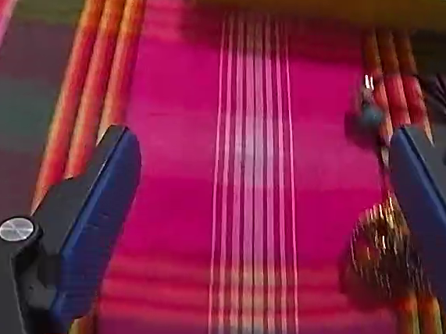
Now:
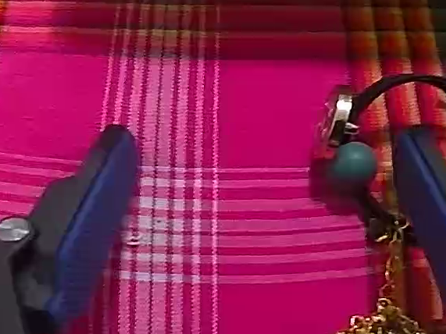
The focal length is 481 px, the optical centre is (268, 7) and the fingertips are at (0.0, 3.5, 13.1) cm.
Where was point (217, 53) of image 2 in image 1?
[287, 57]
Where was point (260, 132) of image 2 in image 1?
[315, 105]
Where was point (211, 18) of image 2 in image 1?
[282, 35]
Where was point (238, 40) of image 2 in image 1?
[300, 50]
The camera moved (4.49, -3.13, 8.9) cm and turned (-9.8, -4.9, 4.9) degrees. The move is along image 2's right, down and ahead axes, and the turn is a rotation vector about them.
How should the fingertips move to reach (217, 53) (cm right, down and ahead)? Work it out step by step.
In image 1: (287, 57)
Lens distortion: small
With the camera's turn undone = (287, 57) rotated by (9.8, 4.9, -4.9) degrees = (329, -29)
Parallax in x = 329 - 217 = 112 px
Pixels from centre = 329 - 268 = 61 px
Depth = (focal length * move right - pixels from centre * move ahead) / parallax = (481 * 4.49 - 61 * 8.9) / 112 = (2159.69 - 542.9) / 112 = 1616.79 / 112 = 14.4 cm
Right of the camera = (x - centre x) * depth / focal length = (217 - 268) * 14.4 / 481 = -1.5 cm
Down from the camera = (y - centre y) * depth / focal length = (53 - 7) * 14.4 / 481 = 1.4 cm
Offset = (right, down, depth) - fingertips = (-1.5, 1.4, 14.4) - (0.0, 3.5, 13.1) = (-1.5, -2.1, 1.3) cm
Would the fingertips close on that exact spot? no
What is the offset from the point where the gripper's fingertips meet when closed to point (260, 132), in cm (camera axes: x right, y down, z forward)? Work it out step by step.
In image 1: (315, 105)
Lens distortion: small
With the camera's turn undone = (315, 105) rotated by (9.8, 4.9, -4.9) degrees = (360, 16)
Parallax in y = 16 - 132 = -116 px
Pixels from centre = 16 - 7 = 9 px
Depth = (focal length * move down - pixels from centre * move ahead) / parallax = (481 * (-3.13) - 9 * 8.9) / (-116) = (-1505.53 - 80.1) / (-116) = -1585.63 / (-116) = 13.7 cm
Right of the camera = (x - centre x) * depth / focal length = (260 - 268) * 13.7 / 481 = -0.2 cm
Down from the camera = (y - centre y) * depth / focal length = (132 - 7) * 13.7 / 481 = 3.6 cm
Offset = (right, down, depth) - fingertips = (-0.2, 3.6, 13.7) - (0.0, 3.5, 13.1) = (-0.2, 0.1, 0.6) cm
Would the fingertips close on that exact spot? maybe
